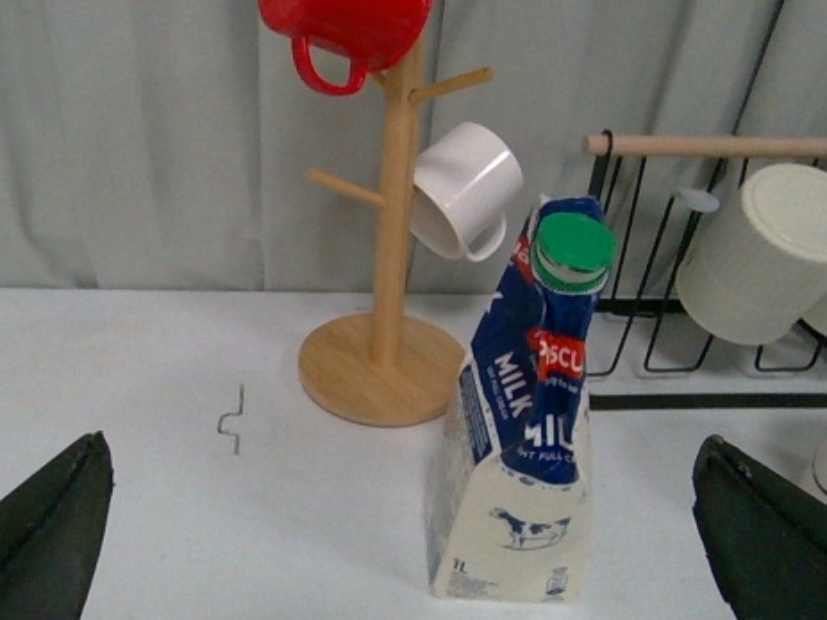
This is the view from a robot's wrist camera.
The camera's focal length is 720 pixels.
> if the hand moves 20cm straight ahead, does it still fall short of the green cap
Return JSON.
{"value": false}
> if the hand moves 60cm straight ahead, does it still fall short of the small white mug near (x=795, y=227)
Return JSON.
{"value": false}
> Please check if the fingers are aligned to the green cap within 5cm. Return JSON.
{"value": false}
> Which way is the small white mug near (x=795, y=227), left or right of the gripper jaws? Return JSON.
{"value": "right"}
